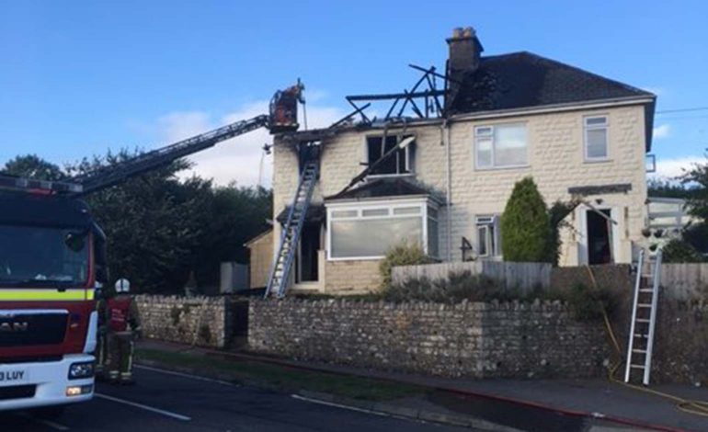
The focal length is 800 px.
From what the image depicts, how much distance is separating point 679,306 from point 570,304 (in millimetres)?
2110

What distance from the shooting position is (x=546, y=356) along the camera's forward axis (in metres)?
16.6

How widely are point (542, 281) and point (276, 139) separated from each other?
45.7 ft

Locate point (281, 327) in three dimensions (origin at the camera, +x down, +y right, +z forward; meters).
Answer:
(2.86, -1.85, 20.53)

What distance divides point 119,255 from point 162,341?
785 centimetres

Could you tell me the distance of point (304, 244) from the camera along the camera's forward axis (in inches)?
1124

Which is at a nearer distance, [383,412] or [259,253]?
[383,412]

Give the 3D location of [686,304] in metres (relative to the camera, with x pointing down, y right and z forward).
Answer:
(1.76, 6.61, 15.95)

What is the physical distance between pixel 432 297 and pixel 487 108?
11131 mm

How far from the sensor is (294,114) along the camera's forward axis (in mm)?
30016

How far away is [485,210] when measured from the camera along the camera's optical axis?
26.4 metres

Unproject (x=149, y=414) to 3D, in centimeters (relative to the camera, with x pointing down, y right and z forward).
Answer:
(287, -295, 1155)

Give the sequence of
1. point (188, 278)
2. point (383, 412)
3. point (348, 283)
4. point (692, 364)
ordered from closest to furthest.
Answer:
point (383, 412) < point (692, 364) < point (348, 283) < point (188, 278)

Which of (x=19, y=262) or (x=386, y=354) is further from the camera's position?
(x=386, y=354)

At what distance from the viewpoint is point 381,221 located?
25.7 metres

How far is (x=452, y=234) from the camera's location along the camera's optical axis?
87.7 ft

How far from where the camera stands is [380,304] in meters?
18.4

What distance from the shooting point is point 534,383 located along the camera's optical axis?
15727 mm

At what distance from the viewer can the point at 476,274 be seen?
56.6 ft

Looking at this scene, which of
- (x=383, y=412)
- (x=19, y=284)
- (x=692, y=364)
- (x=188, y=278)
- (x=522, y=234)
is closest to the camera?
(x=19, y=284)

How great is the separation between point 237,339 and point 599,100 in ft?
44.0

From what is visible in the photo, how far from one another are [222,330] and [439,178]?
9.37 meters
